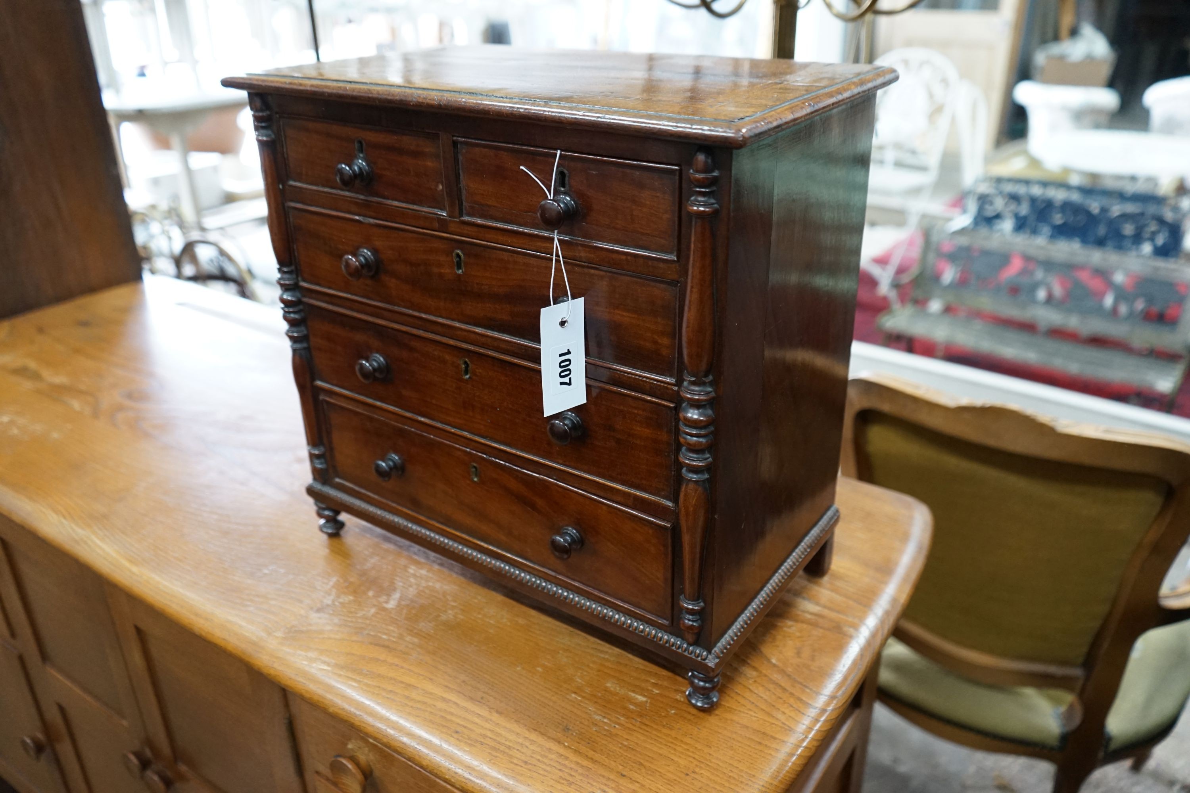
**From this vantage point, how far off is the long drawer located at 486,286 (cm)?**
Roughly 75.4 centimetres.

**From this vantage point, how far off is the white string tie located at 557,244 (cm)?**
Roughly 70.8 centimetres.

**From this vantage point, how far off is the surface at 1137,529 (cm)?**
Roughly 98.8 centimetres.

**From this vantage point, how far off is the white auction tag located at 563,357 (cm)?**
Roughly 72.5 centimetres.

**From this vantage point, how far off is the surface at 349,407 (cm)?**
Roughly 88.2 centimetres.

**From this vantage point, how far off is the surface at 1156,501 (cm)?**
Roughly 96.4 centimetres.

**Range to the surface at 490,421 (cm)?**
Roughly 79.7 centimetres.

